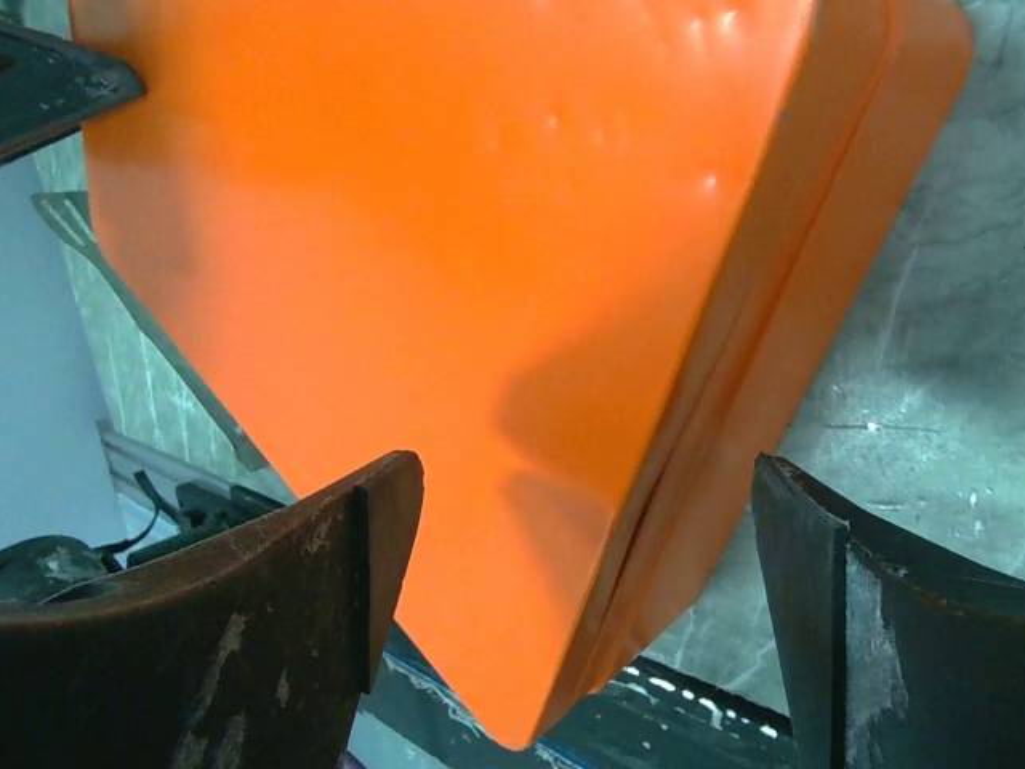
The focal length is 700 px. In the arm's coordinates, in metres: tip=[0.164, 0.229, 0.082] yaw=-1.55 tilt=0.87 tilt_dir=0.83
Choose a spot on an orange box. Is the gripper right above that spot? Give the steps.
Orange box: at (513, 215)
Going straight down, the gripper lands at: (586, 468)
Error right in the image ≈ -0.011 m
Error up in the image ≈ 0.052 m
Image right, in the arm's axes = (cos(yaw), sin(yaw)) = (cos(-1.55), sin(-1.55)) = (0.021, -1.000)
Image up, in the arm's axes = (-sin(yaw), cos(yaw)) = (1.000, 0.021)
Move = error right · image right + error up · image up = -0.011 · (0.021, -1.000) + 0.052 · (1.000, 0.021) = (0.052, 0.012) m
Target = tip + move = (0.164, 0.229) + (0.052, 0.012) = (0.216, 0.241) m
Distance to move = √(0.052² + 0.012²) = 0.053 m
Lined up (within 0.02 m)? 0.053 ≥ 0.02, so no
